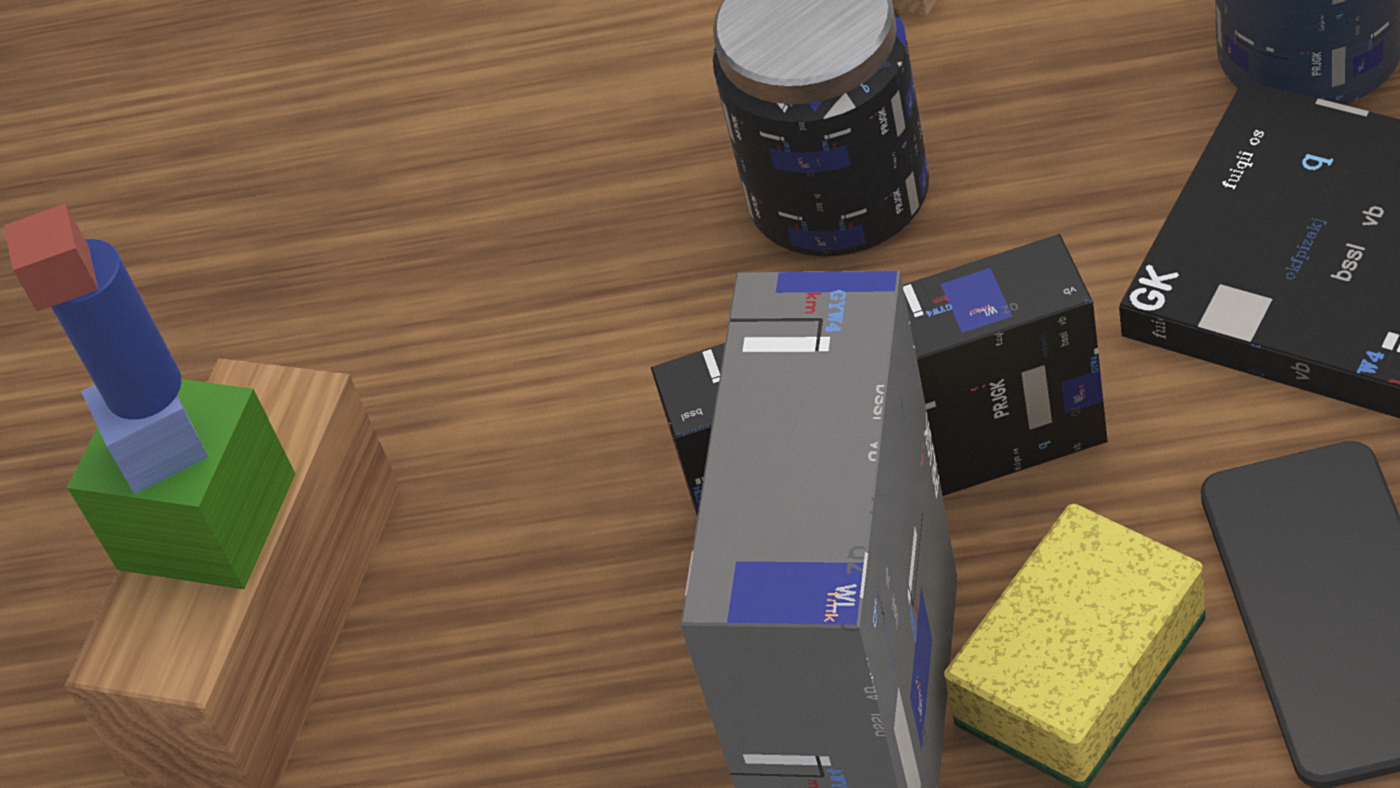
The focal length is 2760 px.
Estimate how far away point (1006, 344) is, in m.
1.065
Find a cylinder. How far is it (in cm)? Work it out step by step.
Location: (120, 340)
Opposite edges: (76, 350), (148, 311)
Size in pixels = √((148 − 76)² + (350 − 311)²) = 82 px
Real size ≈ 2.9 cm
Distance = focal length × real size / size in pixels = 2760 × 2.9 / 82 = 97.6 cm
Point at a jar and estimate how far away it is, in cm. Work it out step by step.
Location: (821, 120)
Opposite edges: (730, 136), (917, 105)
Size in pixels = √((917 − 730)² + (136 − 105)²) = 190 px
Real size ≈ 8.1 cm
Distance = focal length × real size / size in pixels = 2760 × 8.1 / 190 = 117.7 cm
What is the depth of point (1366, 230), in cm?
114.7
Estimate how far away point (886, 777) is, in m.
0.941
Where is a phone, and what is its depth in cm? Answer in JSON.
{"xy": [1319, 602], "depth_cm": 105.7}
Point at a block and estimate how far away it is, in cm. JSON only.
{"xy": [196, 502], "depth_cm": 101.8}
